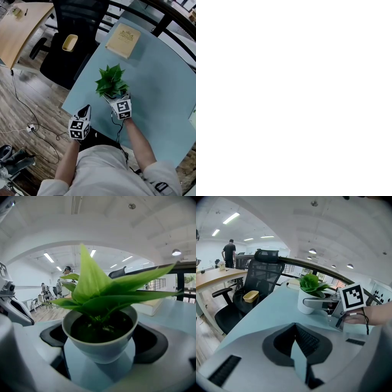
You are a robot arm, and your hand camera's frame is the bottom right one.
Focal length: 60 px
Input: Please estimate how far the spot at pixel (304, 258) lies from the spot at pixel (309, 255). (Unit: centimeters) No need to be exact.
Output: 71 cm
Input: Please estimate how far the spot at pixel (278, 321) lies from the spot at pixel (313, 319). (Unit: centimeters) No need to be exact.
Output: 14 cm
Input: Please estimate how far the spot at pixel (337, 300) lies from the spot at pixel (275, 296). (Unit: centimeters) No need to be exact.
Output: 28 cm
Input: I need to know: is the spot at pixel (275, 296) over 20 cm from the camera? Reply YES or NO.
Output: YES
